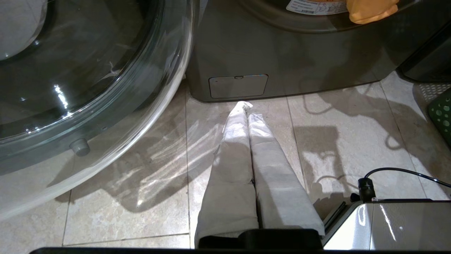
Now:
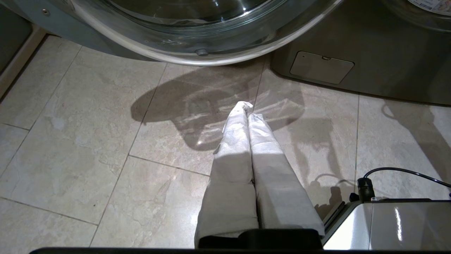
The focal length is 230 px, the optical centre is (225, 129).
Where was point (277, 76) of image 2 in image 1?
[202, 103]
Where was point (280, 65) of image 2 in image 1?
[200, 92]
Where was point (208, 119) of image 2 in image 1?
[142, 173]
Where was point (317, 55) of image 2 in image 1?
[229, 77]
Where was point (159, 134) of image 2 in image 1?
[93, 209]
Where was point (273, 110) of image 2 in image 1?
[207, 140]
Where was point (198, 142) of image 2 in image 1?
[139, 202]
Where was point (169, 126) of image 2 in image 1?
[101, 196]
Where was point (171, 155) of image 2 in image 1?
[113, 228]
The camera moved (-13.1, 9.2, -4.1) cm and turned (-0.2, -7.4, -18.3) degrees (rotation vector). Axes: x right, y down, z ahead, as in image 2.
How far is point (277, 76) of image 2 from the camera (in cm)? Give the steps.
In image 1: (202, 103)
Lens distortion: small
Without the rotation = (202, 103) rotated by (0.2, 7.4, 18.3) degrees = (241, 101)
Shift in x = 241 − 277 = -36 px
Pixels from centre = 241 − 225 = 16 px
Depth = (focal length × move right − pixels from centre × move ahead) / shift = (230 × (-13.1) − 16 × (-4.1)) / (-36) = (-3013 − (-65.6)) / (-36) = -2947.4 / (-36) = 81.9 cm
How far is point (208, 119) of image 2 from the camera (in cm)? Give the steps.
In image 1: (142, 173)
Lens distortion: small
Without the rotation = (142, 173) rotated by (0.2, 7.4, 18.3) degrees = (165, 148)
Shift in x = 165 − 208 = -43 px
Pixels from centre = 165 − 225 = -60 px
Depth = (focal length × move right − pixels from centre × move ahead) / shift = (230 × (-13.1) − (-60) × (-4.1)) / (-43) = (-3013 − 246) / (-43) = -3259 / (-43) = 75.8 cm
